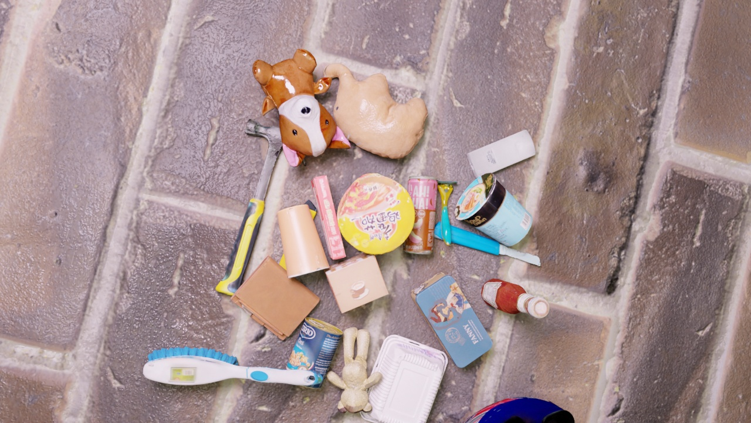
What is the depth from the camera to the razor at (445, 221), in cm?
104.7
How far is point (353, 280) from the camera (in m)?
0.96
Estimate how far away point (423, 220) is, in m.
1.00
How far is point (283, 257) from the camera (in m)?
1.01
